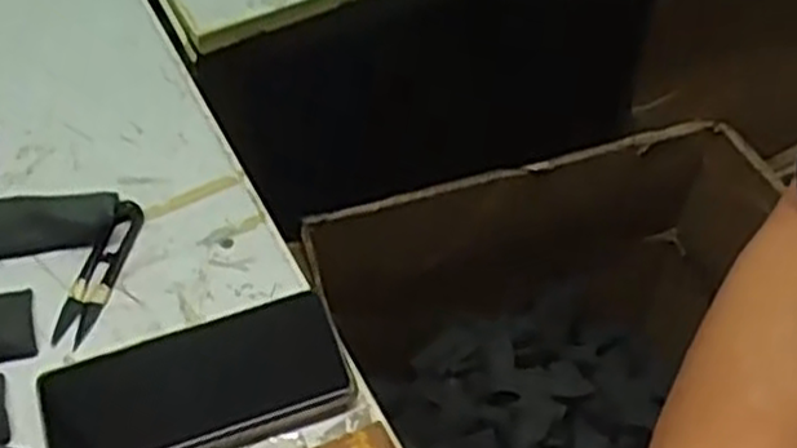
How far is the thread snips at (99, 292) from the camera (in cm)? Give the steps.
Edges: (132, 201), (56, 345)
Physical span ~ 9.5 cm
Apparent span = sqrt((132 - 56)**2 + (345 - 201)**2) = 163 px
Focal length ~ 930 px
Depth = focal length * physical span / apparent span = 930 * 9.5 / 163 = 54.2 cm
